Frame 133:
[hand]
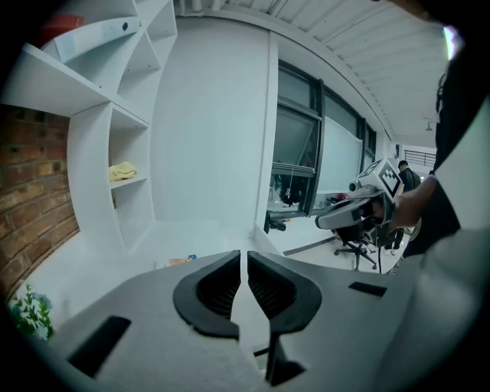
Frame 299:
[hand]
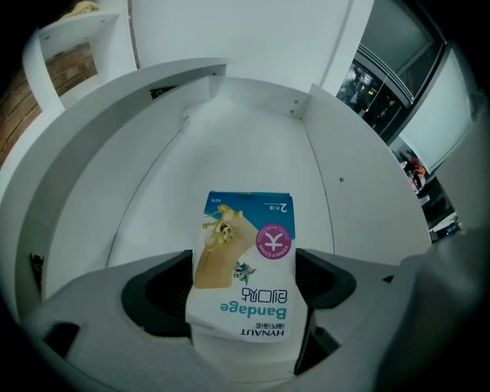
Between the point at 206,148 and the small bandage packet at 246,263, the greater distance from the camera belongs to the point at 206,148.
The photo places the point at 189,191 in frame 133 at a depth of 854 millimetres.
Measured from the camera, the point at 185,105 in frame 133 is 680 millimetres away.
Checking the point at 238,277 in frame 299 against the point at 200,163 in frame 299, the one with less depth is the point at 238,277 in frame 299.
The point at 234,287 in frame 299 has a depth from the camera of 82 millimetres.
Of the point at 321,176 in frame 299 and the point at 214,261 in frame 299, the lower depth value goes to the point at 214,261 in frame 299.
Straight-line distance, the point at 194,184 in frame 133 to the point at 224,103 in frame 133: 680 millimetres.
